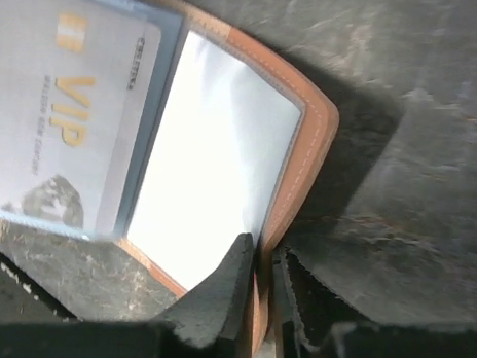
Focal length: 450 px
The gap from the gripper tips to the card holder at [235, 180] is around 0.023 m.
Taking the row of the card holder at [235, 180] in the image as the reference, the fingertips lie below it.
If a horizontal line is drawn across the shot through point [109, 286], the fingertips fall above it.
